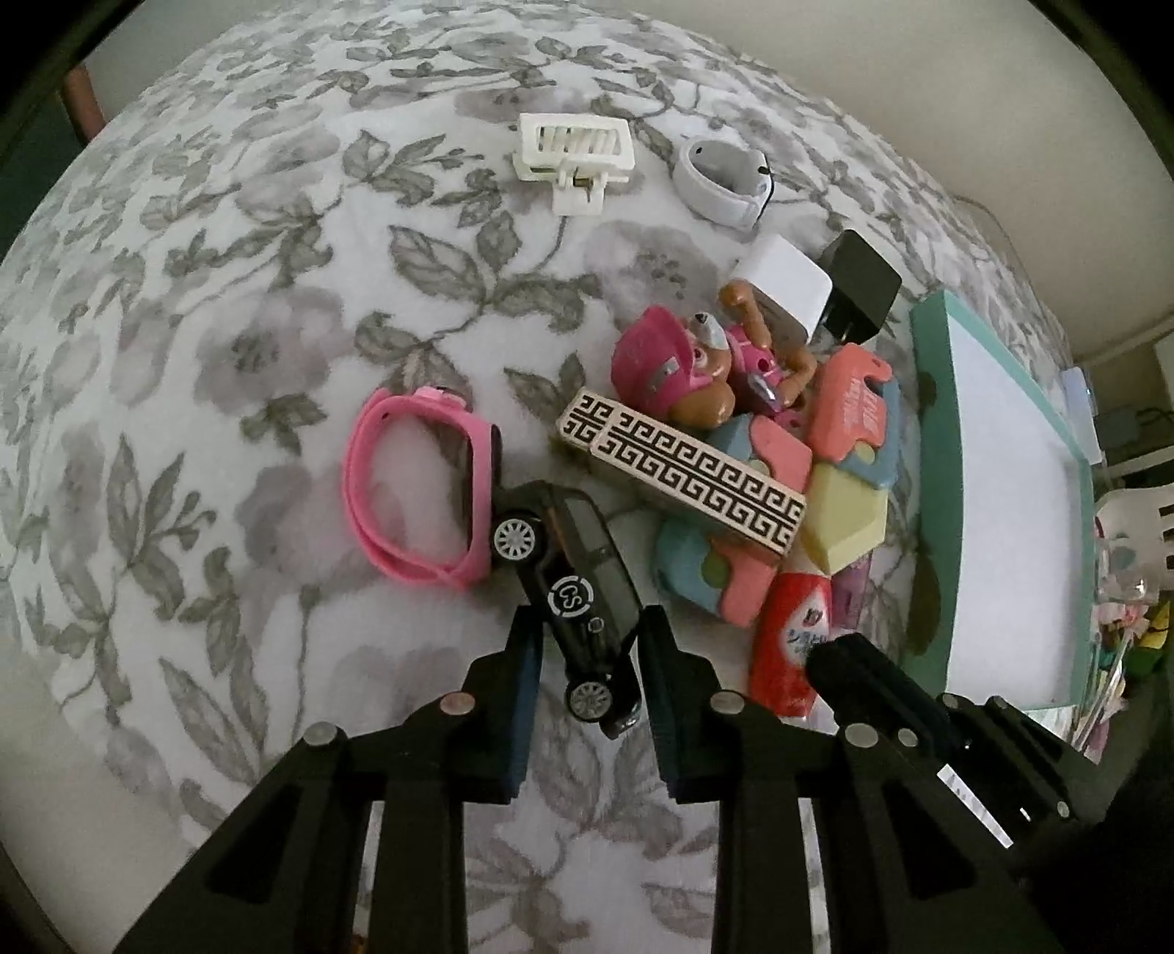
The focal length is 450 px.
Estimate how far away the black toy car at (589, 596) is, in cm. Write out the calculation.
Physical size: about 2.3 cm
Endpoints: (547, 617), (629, 578)
Size in the image = sqrt((629 - 547)^2 + (617 - 578)^2) = 91 px
Distance = focal length * physical size / size in the image = 450 * 2.3 / 91 = 11.4 cm
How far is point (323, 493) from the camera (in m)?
0.133
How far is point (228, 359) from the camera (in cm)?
13.1
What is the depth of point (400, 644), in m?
0.130
